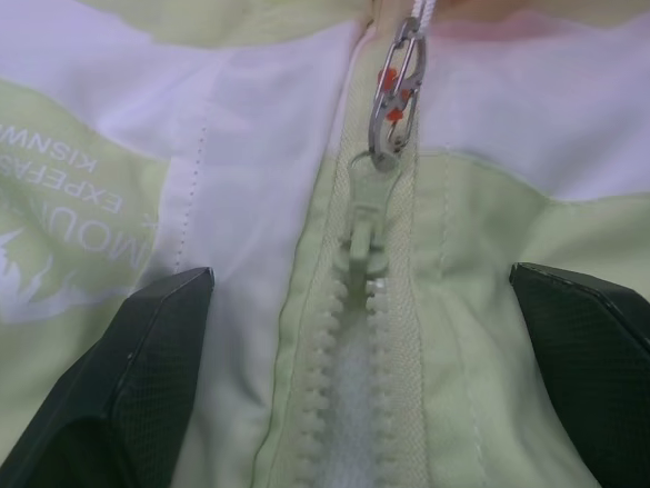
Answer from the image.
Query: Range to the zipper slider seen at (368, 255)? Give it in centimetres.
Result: Its depth is about 9.2 cm.
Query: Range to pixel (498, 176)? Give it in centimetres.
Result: Its depth is about 10.7 cm.
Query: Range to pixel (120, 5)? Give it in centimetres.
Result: Its depth is about 13.3 cm.
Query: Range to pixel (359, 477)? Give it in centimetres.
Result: Its depth is about 7.7 cm.
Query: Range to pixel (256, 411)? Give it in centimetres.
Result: Its depth is about 8.3 cm.
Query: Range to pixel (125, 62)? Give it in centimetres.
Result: Its depth is about 12.1 cm.
